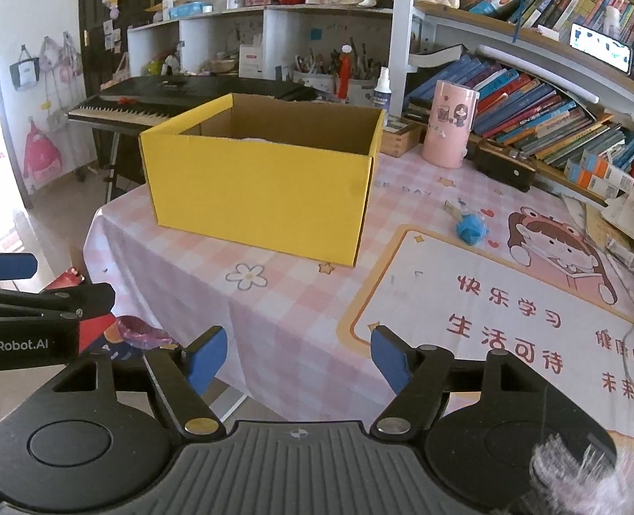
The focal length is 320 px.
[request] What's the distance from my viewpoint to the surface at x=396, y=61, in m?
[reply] approximately 0.605 m
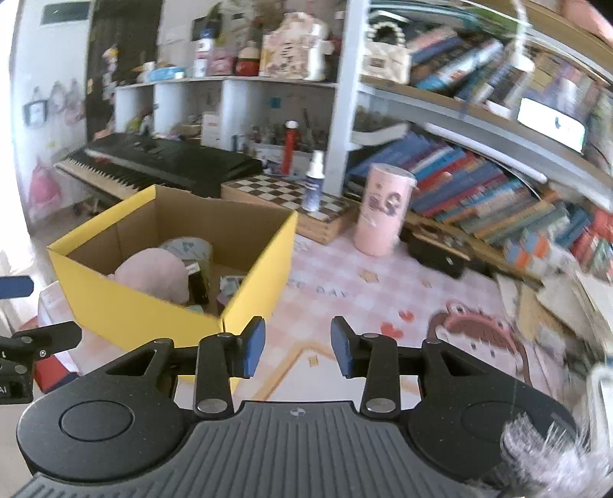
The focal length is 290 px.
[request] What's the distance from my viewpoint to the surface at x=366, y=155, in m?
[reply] approximately 0.664 m
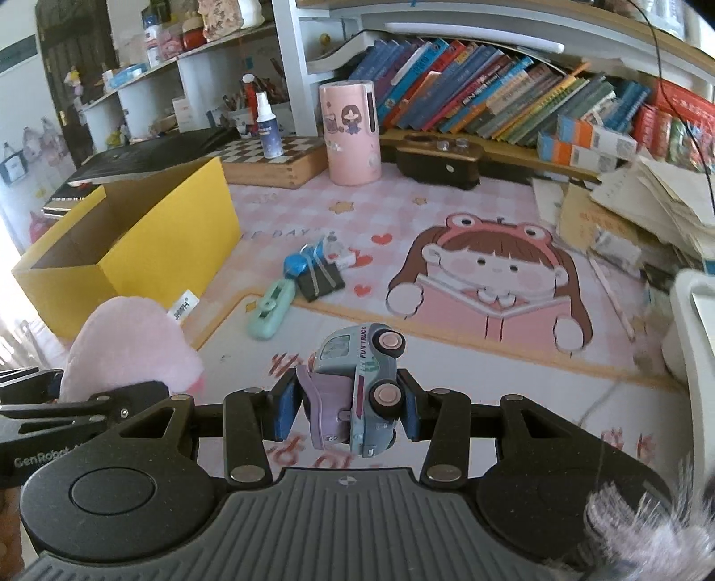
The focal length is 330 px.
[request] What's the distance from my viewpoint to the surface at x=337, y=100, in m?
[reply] approximately 0.414 m
